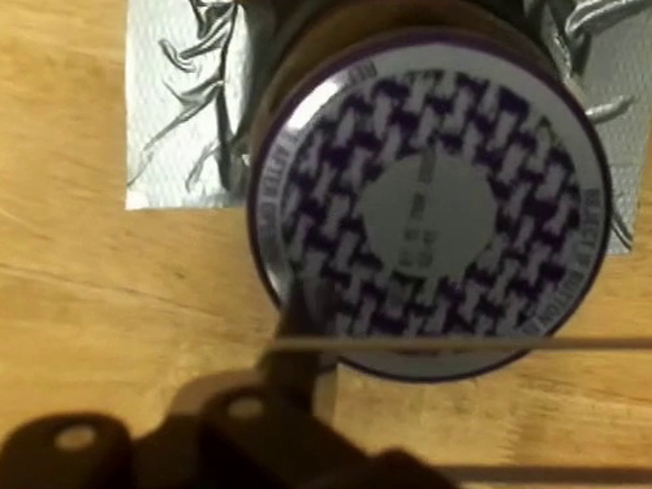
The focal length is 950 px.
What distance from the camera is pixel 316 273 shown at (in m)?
0.174

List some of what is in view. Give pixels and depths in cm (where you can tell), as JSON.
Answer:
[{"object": "lid", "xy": [430, 208], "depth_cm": 17.0}, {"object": "rubber band", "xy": [622, 343]}]

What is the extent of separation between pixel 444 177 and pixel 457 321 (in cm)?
2.8

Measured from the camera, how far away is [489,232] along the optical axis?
0.561 feet

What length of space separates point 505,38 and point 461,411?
0.629 feet

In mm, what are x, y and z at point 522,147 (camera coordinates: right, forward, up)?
(35, 165, 17)

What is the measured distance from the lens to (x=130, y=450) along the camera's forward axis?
0.372 feet

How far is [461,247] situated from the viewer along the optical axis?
0.172m

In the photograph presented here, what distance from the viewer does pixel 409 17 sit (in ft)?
0.583

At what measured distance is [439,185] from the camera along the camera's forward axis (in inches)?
6.63

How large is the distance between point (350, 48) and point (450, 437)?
0.208m

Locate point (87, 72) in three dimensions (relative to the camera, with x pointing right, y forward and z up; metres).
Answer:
(-0.073, 0.300, 0.054)

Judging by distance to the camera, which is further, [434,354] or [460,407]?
[460,407]

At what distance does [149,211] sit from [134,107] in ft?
0.113

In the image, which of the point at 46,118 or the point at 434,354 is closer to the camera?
the point at 434,354

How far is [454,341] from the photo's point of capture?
0.172 metres

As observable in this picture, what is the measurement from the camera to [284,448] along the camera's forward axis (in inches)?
4.13

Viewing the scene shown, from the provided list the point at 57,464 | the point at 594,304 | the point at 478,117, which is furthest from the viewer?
the point at 594,304
